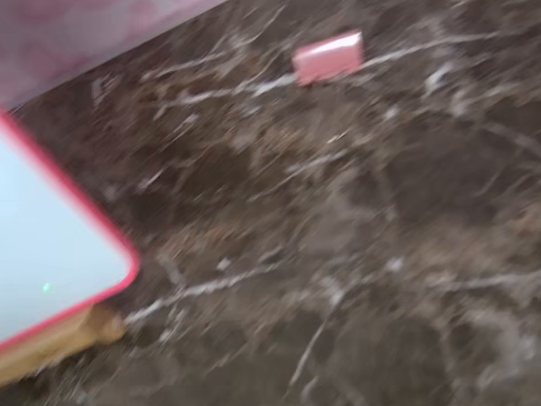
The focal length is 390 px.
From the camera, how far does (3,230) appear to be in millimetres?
232

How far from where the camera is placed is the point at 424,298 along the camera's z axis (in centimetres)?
25.5

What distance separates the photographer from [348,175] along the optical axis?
0.299 meters

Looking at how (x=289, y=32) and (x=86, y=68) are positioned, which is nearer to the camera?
(x=289, y=32)

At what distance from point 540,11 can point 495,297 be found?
188 millimetres

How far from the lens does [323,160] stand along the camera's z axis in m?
0.310

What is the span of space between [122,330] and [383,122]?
0.850ft

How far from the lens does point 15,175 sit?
0.211 m

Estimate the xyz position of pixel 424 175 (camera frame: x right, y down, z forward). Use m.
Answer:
(0.101, -0.017, 0.282)

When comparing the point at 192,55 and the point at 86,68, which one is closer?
the point at 192,55

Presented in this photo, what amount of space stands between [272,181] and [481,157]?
0.142 m

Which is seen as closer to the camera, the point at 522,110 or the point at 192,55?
the point at 522,110

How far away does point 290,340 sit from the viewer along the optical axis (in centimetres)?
27.1

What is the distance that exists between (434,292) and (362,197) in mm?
74

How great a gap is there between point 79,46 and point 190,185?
0.282m

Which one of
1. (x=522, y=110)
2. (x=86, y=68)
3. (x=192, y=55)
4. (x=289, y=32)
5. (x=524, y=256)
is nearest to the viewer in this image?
(x=524, y=256)

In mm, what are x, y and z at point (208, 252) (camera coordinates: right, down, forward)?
(-53, 38, 316)

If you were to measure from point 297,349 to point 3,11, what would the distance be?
0.476 m

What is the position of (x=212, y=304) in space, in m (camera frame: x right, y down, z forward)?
(-0.047, 0.075, 0.299)

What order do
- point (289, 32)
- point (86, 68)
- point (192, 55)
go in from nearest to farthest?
point (289, 32) < point (192, 55) < point (86, 68)

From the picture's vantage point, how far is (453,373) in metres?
0.237

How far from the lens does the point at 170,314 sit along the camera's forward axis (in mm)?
308

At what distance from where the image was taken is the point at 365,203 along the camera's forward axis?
288 millimetres
